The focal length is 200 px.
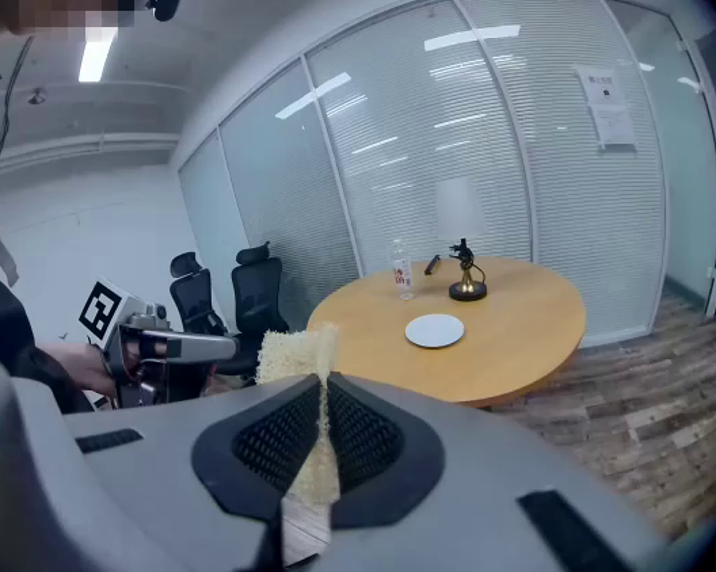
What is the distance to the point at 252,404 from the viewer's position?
0.068 meters

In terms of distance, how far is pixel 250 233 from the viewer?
176.2 cm

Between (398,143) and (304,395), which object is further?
(398,143)

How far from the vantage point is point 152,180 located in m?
1.597

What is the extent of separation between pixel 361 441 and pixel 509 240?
1323mm

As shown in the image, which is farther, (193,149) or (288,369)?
(193,149)

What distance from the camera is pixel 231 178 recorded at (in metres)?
1.589

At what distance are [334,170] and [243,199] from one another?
99.0cm

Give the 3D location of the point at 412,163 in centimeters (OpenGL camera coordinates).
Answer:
(34.2, 71.8, -109.4)

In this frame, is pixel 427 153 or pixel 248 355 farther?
pixel 248 355

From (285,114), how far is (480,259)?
166.6cm

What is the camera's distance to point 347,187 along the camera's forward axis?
4.239 feet

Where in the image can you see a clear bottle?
[400, 277]

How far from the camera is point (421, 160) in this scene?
42.14 inches

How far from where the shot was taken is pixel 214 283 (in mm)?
2295

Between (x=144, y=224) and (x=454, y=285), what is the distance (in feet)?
9.977

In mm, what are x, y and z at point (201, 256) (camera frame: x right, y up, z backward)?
(-2048, 370, -2212)

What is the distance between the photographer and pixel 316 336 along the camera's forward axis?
11.8 cm
